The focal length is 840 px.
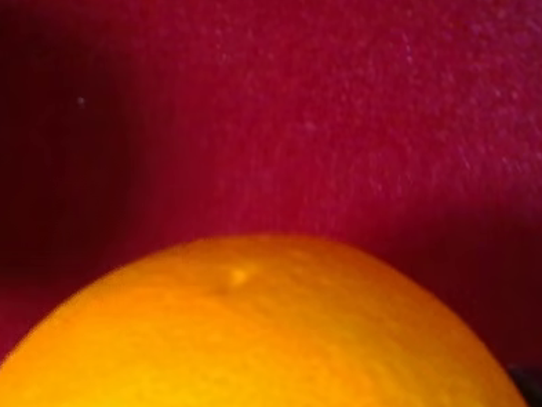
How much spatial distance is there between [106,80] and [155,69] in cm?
1.1

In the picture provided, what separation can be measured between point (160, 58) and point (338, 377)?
121 mm

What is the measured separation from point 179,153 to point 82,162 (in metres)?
0.022

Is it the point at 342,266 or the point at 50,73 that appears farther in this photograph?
the point at 50,73

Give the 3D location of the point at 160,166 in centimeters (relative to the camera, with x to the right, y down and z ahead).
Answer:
(-2.5, -0.8, 18.7)

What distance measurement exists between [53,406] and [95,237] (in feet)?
0.389

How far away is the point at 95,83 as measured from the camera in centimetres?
18.3

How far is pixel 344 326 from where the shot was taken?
79 millimetres

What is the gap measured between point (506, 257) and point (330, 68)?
0.058 m

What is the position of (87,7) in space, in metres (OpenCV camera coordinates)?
(-0.039, -0.042, 0.179)

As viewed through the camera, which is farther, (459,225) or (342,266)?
(459,225)

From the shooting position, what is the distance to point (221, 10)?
0.588 ft

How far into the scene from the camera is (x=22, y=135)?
186mm

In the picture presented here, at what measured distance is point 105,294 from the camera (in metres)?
0.088

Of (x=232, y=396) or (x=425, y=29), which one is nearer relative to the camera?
(x=232, y=396)

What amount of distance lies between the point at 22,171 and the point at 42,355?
11.3cm

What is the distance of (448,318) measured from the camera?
3.60 inches

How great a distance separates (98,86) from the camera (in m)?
0.183

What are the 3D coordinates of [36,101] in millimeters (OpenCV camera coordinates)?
(-52, -23, 184)

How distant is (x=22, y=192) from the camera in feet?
0.620

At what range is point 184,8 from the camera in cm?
17.9
